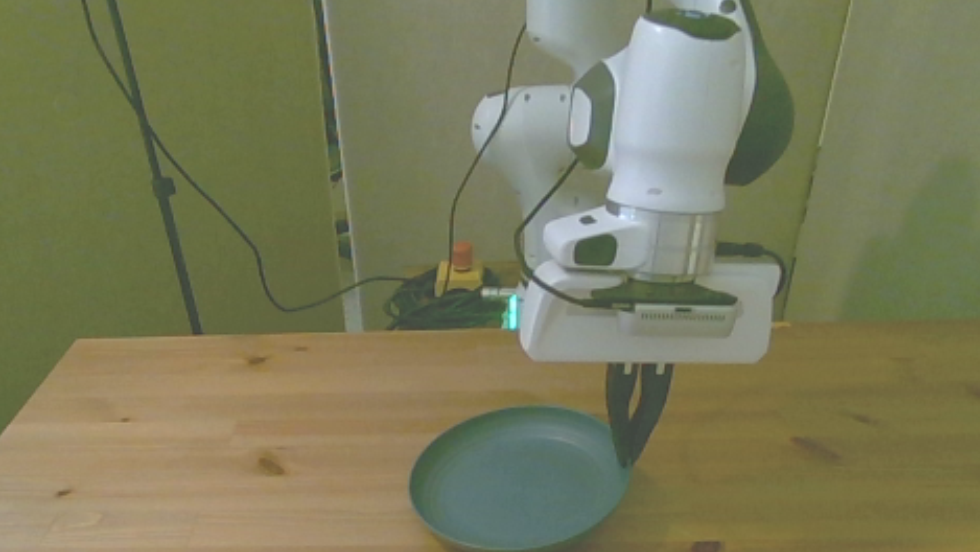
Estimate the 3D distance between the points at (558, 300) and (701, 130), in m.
0.152
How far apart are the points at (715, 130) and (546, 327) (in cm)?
18.0
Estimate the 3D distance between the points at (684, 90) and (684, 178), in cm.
5.8
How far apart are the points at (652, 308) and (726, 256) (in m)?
0.069
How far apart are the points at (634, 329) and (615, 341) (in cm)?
1.7
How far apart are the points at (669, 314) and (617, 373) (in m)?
0.061
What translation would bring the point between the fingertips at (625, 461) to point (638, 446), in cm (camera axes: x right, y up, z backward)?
0.7, 1.4, 1.7
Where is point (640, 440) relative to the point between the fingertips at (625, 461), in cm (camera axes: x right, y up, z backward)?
0.8, 1.9, 2.0
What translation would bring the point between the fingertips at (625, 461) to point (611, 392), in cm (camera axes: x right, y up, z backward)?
-1.8, 5.9, 2.4
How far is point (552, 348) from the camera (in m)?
0.630
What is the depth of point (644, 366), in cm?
65.8
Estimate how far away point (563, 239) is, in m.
0.598
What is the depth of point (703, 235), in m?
0.580
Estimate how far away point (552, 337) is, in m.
0.626
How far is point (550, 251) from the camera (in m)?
0.600
